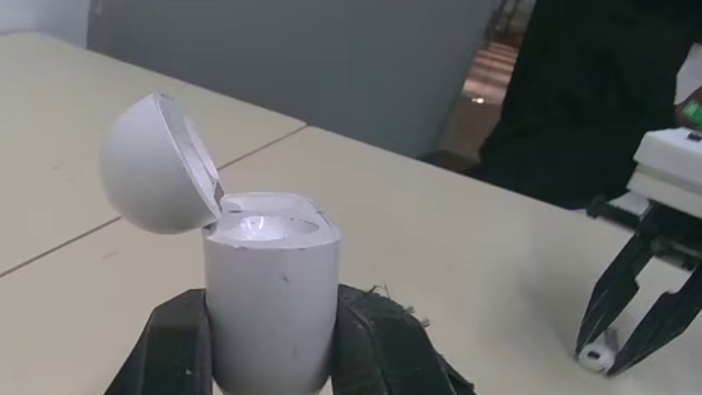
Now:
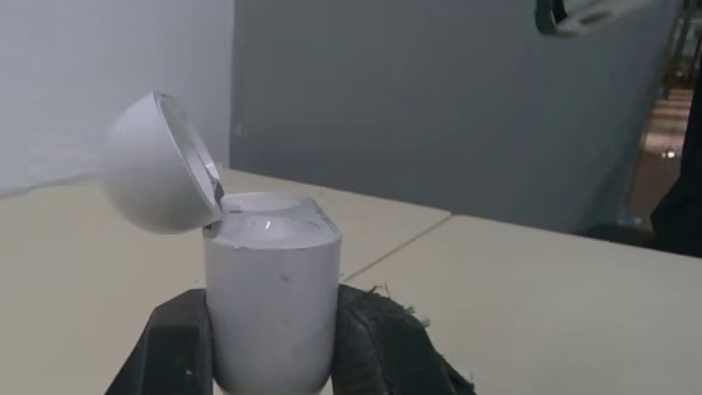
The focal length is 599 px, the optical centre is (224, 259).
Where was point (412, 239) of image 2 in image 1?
[263, 145]
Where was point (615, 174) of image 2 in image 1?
[451, 107]
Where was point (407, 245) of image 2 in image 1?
[258, 150]
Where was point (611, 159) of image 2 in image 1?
[451, 92]
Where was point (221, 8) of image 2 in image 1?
out of view
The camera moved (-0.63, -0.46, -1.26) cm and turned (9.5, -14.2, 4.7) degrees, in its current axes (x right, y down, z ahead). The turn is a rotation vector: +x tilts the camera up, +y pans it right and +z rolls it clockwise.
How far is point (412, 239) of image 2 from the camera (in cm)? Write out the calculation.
In image 1: (263, 145)
Lens distortion: small
Corrected for the turn = (263, 145) rotated by (-9.5, 14.2, -4.7) degrees = (410, 234)
Parallax in y = 234 - 239 = -5 px, too small to triangulate
Depth by eye: about 53.1 cm
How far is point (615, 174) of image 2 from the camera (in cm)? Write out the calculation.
In image 1: (451, 107)
Lens distortion: small
Corrected for the turn = (451, 107) rotated by (-9.5, 14.2, -4.7) degrees = (620, 170)
Parallax in x = 620 - 615 = 5 px, too small to triangulate
Depth by eye: about 79.5 cm
